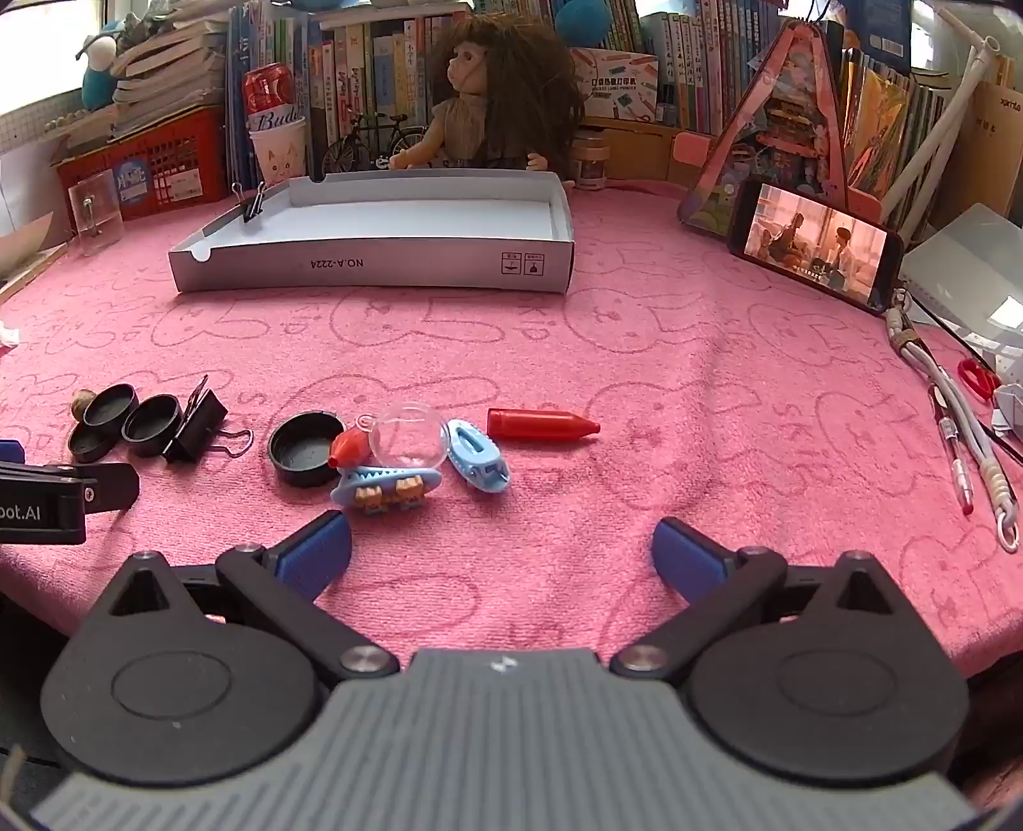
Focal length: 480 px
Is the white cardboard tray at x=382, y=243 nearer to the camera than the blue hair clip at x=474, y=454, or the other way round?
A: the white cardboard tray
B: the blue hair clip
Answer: B
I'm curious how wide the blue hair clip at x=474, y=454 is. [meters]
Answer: 0.017 metres
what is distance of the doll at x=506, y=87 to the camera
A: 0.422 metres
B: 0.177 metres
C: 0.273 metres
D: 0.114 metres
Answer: A
